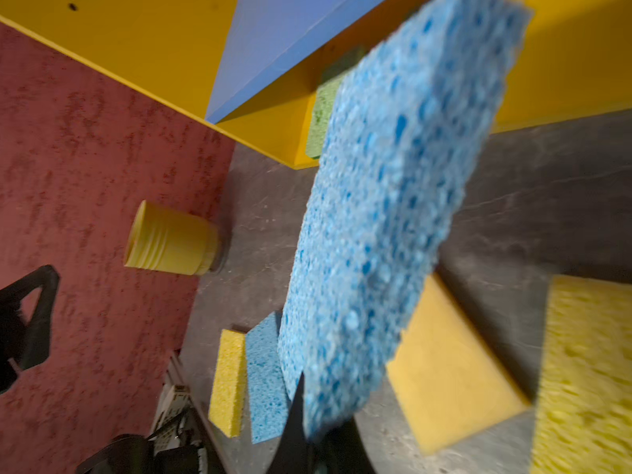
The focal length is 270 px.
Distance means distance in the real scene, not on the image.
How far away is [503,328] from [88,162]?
2.328ft

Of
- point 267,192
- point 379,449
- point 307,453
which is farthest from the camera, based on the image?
point 267,192

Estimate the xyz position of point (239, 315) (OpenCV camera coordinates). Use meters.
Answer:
(-0.126, 0.120, 0.439)

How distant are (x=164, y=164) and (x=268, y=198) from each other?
33.3cm

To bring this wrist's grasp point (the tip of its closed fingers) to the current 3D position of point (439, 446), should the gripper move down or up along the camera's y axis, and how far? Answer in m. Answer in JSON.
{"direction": "down", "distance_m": 0.069}

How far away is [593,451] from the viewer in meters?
0.123

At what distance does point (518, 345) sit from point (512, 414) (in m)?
0.038

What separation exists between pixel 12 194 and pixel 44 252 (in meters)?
0.108

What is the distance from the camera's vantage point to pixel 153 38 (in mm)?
270

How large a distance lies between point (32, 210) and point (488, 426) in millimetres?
721

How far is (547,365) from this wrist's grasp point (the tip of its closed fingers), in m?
0.130

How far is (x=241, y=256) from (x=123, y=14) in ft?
1.096

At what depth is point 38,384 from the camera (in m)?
0.513

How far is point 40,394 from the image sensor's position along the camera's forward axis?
20.33 inches

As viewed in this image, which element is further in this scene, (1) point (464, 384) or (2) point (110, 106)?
(2) point (110, 106)

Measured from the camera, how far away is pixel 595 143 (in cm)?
15.5

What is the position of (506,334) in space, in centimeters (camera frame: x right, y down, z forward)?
(11.8, 5.6, 16.7)

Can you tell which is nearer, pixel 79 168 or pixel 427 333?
pixel 427 333

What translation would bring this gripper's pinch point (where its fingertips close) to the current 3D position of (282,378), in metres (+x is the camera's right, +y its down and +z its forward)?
(-0.036, 0.098, 0.202)

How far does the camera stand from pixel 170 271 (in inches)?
19.37

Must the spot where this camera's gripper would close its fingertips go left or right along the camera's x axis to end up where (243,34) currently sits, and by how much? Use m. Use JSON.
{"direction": "left", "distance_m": 0.070}

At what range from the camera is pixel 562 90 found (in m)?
0.163

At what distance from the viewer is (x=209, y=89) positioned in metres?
0.308

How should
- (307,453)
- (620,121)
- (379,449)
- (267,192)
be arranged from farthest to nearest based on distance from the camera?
(267,192), (379,449), (620,121), (307,453)

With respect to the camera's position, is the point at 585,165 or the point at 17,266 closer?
the point at 585,165

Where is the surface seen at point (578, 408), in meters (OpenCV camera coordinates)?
(0.125, 0.076, 0.129)

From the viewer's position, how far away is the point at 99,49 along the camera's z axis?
0.803 feet
